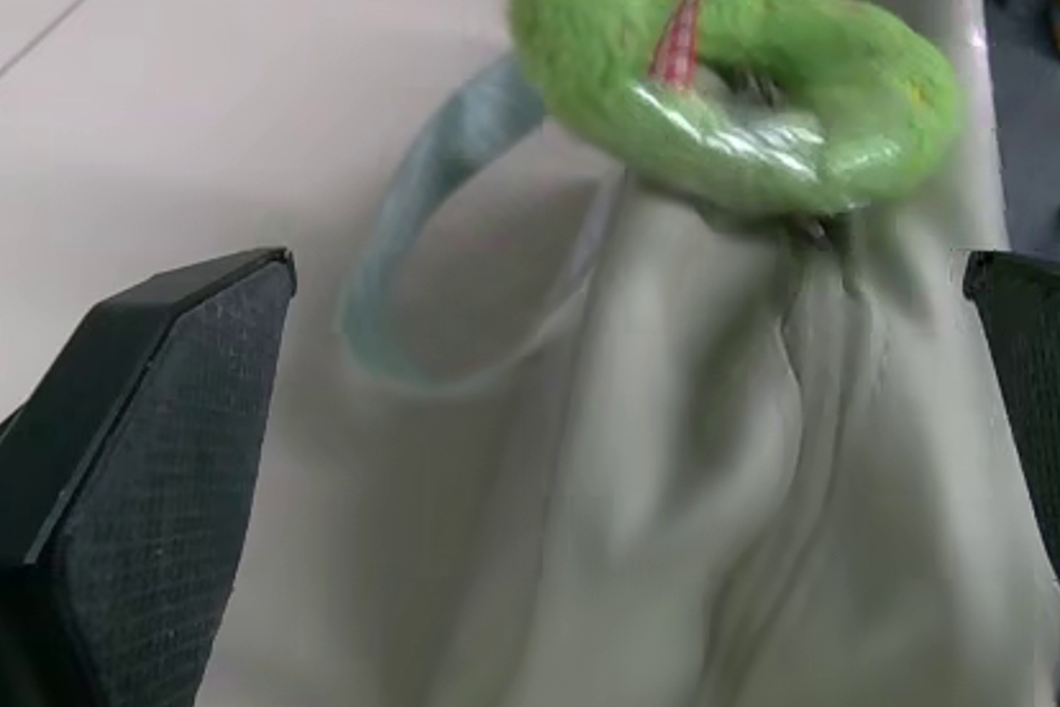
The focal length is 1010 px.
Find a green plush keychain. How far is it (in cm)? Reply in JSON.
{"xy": [859, 121], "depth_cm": 16.1}
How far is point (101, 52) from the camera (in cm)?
37.0
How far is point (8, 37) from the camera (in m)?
0.37
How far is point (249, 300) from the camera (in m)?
0.09
